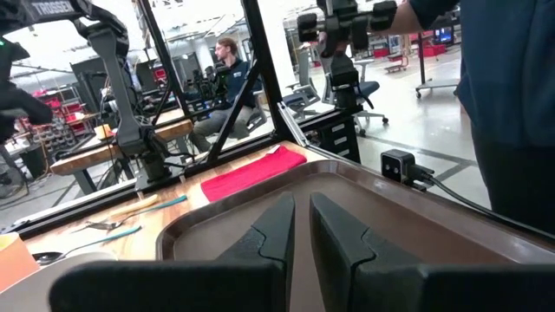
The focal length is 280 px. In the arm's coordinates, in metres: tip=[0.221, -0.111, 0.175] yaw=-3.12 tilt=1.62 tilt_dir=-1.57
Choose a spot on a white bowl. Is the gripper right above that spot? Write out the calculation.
White bowl: pixel (23, 297)
Going straight down, the gripper lands: below the picture
Gap right in the picture ≈ -0.371 m
Gap up in the picture ≈ 0.181 m
Picture right, in the arm's axes = (cos(yaw), sin(yaw)) = (cos(-3.12), sin(-3.12)) = (-1.000, -0.022)
Picture up, in the arm's axes = (-sin(yaw), cos(yaw)) = (0.022, -1.000)
Move = gap right * picture right + gap up * picture up = -0.371 * (-1.000, -0.022) + 0.181 * (0.022, -1.000) = (0.375, -0.173) m
New position = tip + move = (0.221, -0.111) + (0.375, -0.173) = (0.596, -0.284) m
Length of the move = sqrt(0.375^2 + (-0.173)^2) = 0.413 m
Lined up (within 0.02 m)? 0.413 >= 0.02, so no
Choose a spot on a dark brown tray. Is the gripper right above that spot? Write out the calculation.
Dark brown tray: pixel (432, 226)
Going straight down, the gripper lands: below the picture
Gap right in the picture ≈ 0.138 m
Gap up in the picture ≈ 0.204 m
Picture right, in the arm's axes = (cos(yaw), sin(yaw)) = (cos(-3.12), sin(-3.12)) = (-1.000, -0.022)
Picture up, in the arm's axes = (-sin(yaw), cos(yaw)) = (0.022, -1.000)
Move = gap right * picture right + gap up * picture up = 0.138 * (-1.000, -0.022) + 0.204 * (0.022, -1.000) = (-0.134, -0.207) m
New position = tip + move = (0.221, -0.111) + (-0.134, -0.207) = (0.087, -0.318) m
Length of the move = sqrt((-0.134)^2 + (-0.207)^2) = 0.247 m
Lined up (within 0.02 m)? 0.247 >= 0.02, so no
